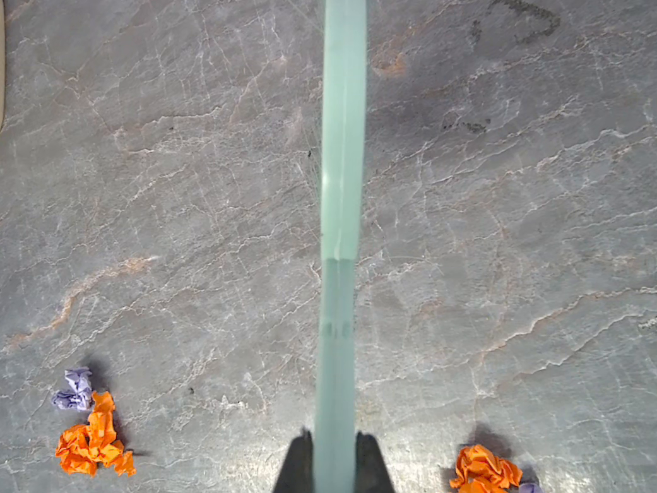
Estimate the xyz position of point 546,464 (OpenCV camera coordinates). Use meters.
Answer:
(0.123, 0.115, 0.248)

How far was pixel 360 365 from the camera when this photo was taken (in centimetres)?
28.1

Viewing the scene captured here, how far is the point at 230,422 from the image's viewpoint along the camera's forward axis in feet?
1.022

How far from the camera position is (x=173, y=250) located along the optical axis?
327 millimetres

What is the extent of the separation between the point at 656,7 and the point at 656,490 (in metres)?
0.244

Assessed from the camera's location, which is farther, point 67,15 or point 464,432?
point 67,15

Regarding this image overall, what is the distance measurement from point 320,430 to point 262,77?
267 mm

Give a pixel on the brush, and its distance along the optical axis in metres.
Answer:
(343, 115), 0.094 metres

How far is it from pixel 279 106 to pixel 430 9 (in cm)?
11.6

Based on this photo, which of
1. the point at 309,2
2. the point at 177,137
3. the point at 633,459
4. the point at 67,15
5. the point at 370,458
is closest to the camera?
the point at 370,458

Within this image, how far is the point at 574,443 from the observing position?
0.243 metres

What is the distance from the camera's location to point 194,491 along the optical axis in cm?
32.1

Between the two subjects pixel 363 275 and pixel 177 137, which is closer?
pixel 363 275

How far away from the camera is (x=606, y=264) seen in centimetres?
23.7

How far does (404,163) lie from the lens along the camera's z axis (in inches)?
10.67

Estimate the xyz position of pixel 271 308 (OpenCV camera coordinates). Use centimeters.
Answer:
(-4.0, 4.0, 30.1)

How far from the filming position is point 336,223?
3.65 inches

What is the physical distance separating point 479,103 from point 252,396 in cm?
23.7
